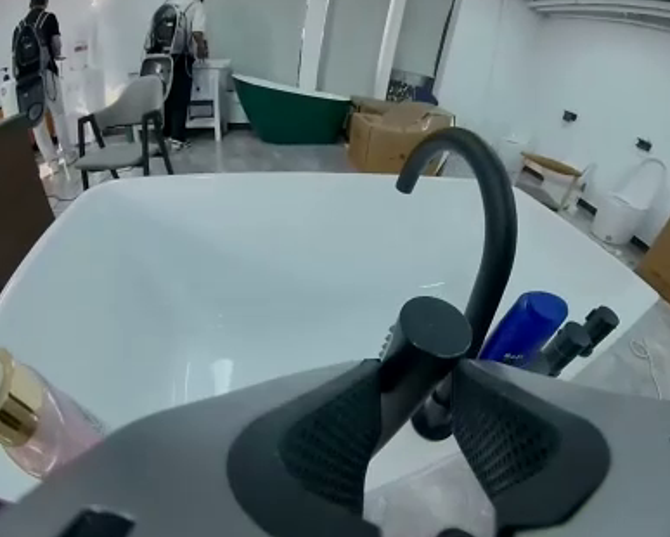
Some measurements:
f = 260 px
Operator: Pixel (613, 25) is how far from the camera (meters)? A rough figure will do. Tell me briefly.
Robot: It's roughly 1.1 meters from the lens.
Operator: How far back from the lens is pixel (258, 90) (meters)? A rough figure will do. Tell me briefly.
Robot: Pixel (258, 90) sits about 2.3 meters away.
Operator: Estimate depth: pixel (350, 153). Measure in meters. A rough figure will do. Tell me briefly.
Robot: About 2.5 meters from the camera.
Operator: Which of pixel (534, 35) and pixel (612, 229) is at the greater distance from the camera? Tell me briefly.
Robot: It would be pixel (534, 35).
